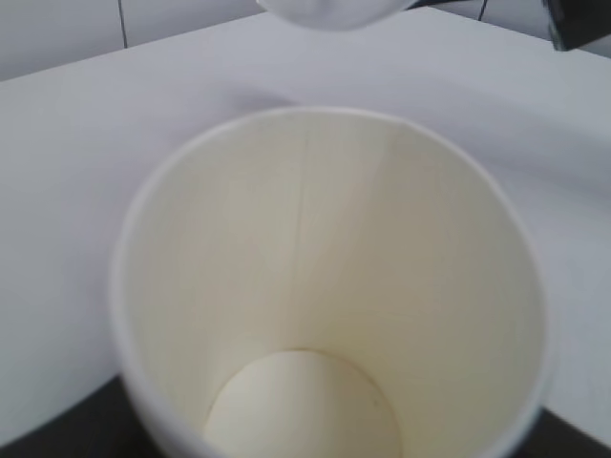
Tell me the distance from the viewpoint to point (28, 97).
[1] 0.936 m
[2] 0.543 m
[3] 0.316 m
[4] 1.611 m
[3] 0.316 m
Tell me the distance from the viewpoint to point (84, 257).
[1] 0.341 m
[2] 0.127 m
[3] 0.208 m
[3] 0.208 m
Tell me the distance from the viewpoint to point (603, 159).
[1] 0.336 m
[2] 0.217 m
[1] 0.336 m
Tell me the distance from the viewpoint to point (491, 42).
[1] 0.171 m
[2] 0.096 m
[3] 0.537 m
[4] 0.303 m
[3] 0.537 m
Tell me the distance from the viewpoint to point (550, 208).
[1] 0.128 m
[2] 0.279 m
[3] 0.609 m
[2] 0.279 m
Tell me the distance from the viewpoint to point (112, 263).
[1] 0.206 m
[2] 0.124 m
[1] 0.206 m
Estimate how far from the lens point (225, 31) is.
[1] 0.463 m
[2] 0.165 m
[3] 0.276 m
[1] 0.463 m
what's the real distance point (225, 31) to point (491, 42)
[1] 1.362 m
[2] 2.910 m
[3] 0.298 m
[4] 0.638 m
[3] 0.298 m
